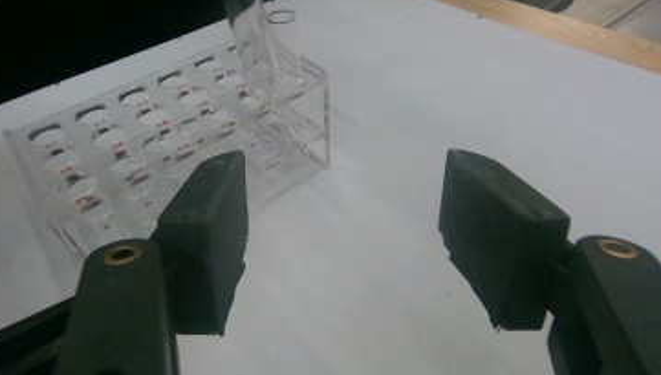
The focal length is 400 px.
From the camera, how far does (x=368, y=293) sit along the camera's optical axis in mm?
209

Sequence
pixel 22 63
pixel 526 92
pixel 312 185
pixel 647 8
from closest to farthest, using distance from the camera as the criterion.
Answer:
1. pixel 312 185
2. pixel 526 92
3. pixel 22 63
4. pixel 647 8

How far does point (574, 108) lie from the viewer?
1.008 ft

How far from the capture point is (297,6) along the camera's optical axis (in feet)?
1.48

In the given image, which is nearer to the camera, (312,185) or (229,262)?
(229,262)

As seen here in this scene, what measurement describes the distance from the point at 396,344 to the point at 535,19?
41.9 cm

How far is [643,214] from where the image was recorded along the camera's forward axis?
0.24m

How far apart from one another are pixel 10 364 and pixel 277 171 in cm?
19.4

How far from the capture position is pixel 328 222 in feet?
0.79

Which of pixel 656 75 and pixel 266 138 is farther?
pixel 656 75

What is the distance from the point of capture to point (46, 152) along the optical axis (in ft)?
0.62

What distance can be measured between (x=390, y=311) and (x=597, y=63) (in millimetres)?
302

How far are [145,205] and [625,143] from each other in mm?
309

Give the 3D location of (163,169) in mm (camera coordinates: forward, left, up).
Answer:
(184, 78, 9)

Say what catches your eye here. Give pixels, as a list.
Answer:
- tube (244, 11)

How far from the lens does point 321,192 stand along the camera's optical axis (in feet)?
0.84

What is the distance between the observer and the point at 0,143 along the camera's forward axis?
0.30 m

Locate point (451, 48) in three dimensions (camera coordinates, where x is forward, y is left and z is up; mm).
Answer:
(376, -113, 130)
